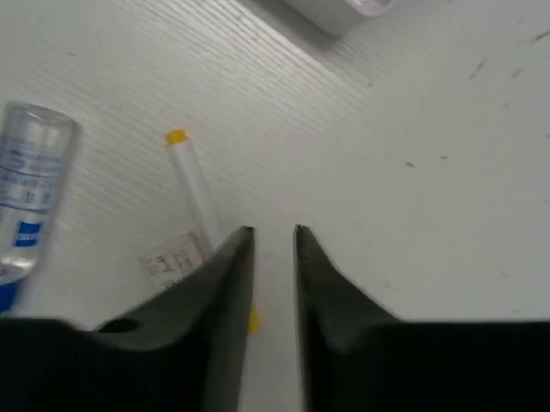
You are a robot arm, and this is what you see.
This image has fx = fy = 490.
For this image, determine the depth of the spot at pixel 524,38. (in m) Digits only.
0.274
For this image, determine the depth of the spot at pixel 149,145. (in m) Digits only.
0.268
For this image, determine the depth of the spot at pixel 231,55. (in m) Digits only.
0.263
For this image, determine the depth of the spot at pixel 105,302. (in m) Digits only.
0.282
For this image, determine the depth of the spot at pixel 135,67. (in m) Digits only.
0.260
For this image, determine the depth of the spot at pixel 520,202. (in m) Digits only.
0.292
